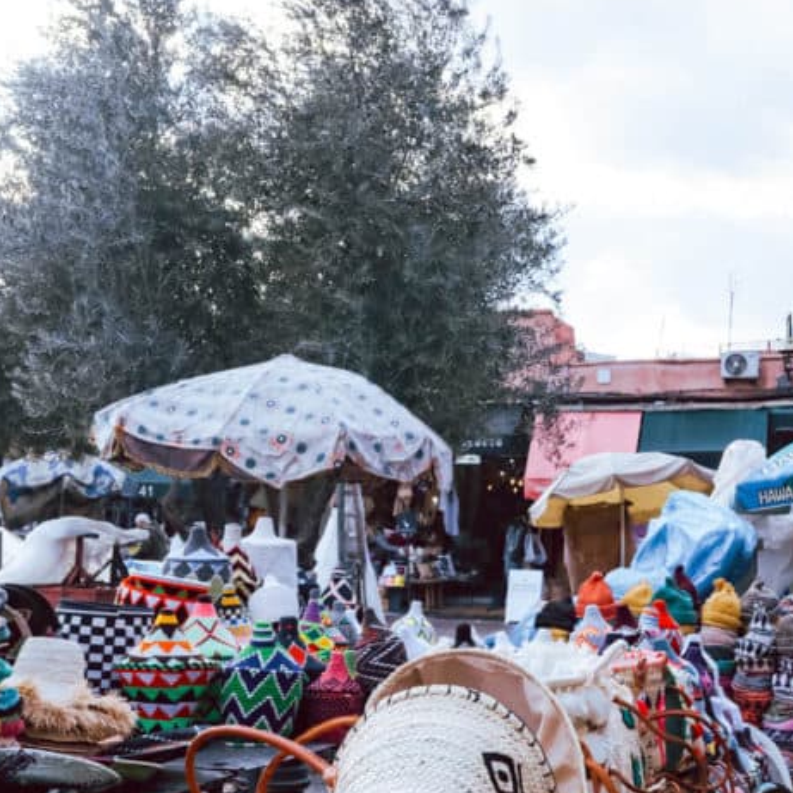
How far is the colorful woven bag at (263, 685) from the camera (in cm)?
362.3
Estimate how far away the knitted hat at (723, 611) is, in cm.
582.8
